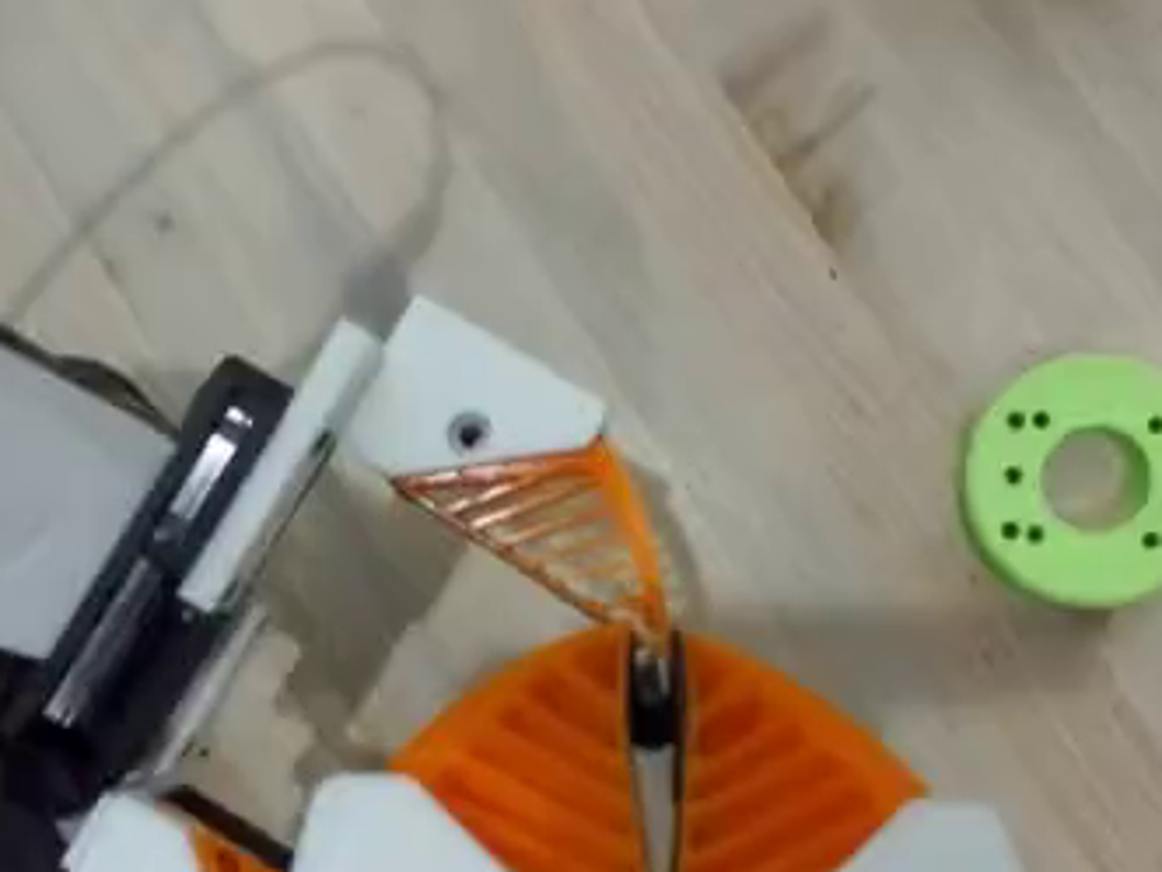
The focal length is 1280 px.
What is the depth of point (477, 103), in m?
0.474
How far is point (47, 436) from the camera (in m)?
0.255
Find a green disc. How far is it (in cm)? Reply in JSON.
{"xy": [1107, 393], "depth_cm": 44.7}
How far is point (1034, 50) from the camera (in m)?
0.466
